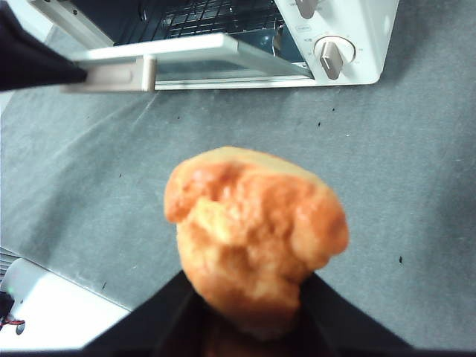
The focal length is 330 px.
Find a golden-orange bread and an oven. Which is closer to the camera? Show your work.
Golden-orange bread: at (260, 222), depth: about 7.9 cm
Oven: at (253, 27), depth: about 44.7 cm
Compare the depths: 7.9 < 44.7
Answer: golden-orange bread
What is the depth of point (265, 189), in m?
0.08
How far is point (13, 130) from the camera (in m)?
0.72
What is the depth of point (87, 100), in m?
0.63
